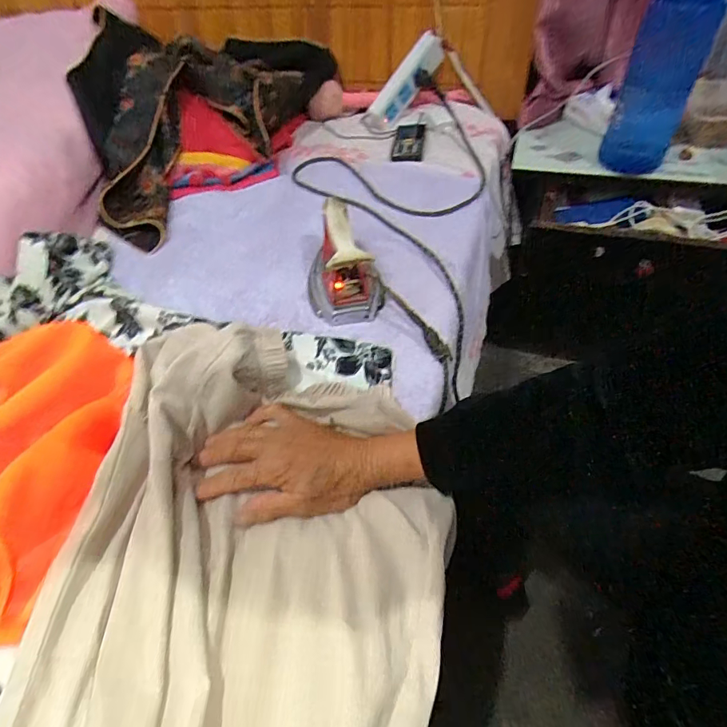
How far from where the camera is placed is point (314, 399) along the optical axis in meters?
0.440

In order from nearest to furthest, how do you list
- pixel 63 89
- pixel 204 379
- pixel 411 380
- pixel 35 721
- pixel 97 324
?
1. pixel 35 721
2. pixel 204 379
3. pixel 411 380
4. pixel 97 324
5. pixel 63 89

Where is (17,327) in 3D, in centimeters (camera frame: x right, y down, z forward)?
(-41.8, -4.4, 55.0)

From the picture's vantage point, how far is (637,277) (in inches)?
30.57

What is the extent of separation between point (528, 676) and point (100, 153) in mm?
1107

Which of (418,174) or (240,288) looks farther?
(418,174)

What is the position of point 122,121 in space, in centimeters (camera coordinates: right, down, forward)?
(-41.8, -41.9, 79.1)

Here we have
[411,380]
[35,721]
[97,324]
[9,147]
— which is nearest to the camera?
[35,721]

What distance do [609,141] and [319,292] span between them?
578 mm

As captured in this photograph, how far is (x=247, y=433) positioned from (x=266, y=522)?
0.286 feet

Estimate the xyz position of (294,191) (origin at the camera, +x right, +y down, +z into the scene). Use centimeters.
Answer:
(-11.4, -28.3, 75.0)

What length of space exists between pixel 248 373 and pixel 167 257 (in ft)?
1.018

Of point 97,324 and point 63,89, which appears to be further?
point 63,89

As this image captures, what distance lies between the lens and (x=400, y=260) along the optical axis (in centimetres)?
64.5

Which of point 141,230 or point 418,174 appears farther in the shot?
point 418,174

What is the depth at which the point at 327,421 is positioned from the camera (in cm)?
45.0

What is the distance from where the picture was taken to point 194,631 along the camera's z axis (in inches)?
12.47

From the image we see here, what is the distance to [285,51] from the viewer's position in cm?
98.2

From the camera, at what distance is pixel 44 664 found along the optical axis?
0.315m

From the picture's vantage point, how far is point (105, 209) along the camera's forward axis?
2.370 feet

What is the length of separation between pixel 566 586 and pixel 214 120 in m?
1.004

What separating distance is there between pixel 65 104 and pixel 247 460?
69.5 cm

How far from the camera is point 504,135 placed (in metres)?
0.869
